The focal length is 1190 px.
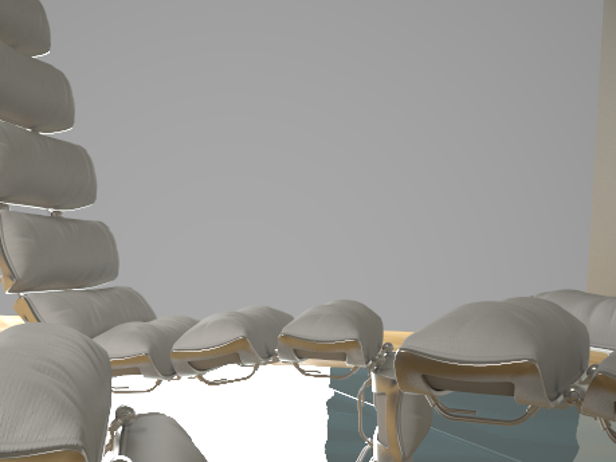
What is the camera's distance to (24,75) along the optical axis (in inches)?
81.1

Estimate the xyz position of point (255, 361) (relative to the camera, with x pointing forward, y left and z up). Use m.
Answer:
(1.83, 0.08, -0.20)

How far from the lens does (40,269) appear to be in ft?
6.18

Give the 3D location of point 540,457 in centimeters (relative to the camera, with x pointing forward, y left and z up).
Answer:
(302, -58, -57)

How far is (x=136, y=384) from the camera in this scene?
4.03m

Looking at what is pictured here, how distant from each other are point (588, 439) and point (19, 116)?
1.98 meters

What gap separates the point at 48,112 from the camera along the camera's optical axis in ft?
7.29

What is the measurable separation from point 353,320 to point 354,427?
61.4 inches

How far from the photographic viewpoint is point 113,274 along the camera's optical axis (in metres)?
2.32

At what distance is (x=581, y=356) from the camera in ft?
4.64

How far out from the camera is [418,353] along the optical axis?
3.38 ft

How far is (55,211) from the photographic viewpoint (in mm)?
2236

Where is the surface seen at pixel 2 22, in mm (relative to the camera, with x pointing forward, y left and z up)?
(2135, 555, 378)

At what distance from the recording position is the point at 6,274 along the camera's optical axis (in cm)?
183
